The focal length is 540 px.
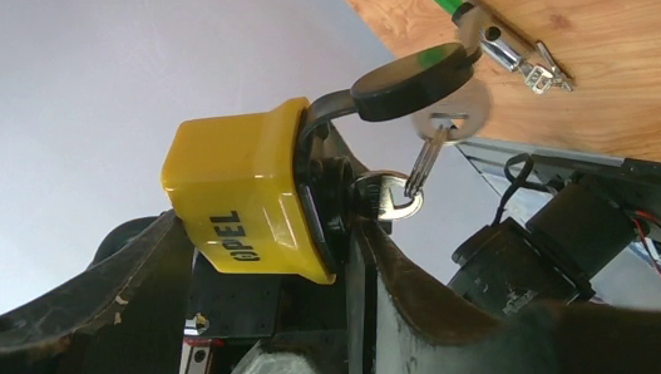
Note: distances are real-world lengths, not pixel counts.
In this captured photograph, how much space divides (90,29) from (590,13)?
580 mm

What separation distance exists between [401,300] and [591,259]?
15.08 inches

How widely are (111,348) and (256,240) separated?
5.7 cm

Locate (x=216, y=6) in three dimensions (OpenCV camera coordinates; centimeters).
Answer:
(-14.7, -23.0, 66.7)

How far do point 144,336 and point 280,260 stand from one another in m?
0.05

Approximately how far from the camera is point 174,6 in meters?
0.66

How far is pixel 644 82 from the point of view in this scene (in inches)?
11.98

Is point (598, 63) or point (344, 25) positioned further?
point (344, 25)

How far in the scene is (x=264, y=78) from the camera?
690 millimetres

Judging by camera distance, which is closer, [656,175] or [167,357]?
[167,357]

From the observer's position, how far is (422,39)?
534 mm

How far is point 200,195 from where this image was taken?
12.5 centimetres

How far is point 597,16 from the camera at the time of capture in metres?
0.29

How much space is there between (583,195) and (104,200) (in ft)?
1.81

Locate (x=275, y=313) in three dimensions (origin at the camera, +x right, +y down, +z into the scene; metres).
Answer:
(-0.024, 0.054, 0.233)

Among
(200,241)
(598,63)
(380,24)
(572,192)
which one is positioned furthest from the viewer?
(380,24)

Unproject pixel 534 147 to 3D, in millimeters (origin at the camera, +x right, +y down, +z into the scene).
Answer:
(189, -38, 517)

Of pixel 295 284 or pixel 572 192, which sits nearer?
pixel 295 284

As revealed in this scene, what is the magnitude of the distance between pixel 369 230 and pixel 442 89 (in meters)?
0.04

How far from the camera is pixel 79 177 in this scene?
26.65 inches

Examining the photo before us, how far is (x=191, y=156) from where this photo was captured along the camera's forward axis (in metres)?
0.13

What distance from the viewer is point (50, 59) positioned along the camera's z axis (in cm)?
64.9

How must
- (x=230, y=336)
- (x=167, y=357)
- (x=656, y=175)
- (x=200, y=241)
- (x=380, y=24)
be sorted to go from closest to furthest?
(x=167, y=357), (x=200, y=241), (x=230, y=336), (x=656, y=175), (x=380, y=24)
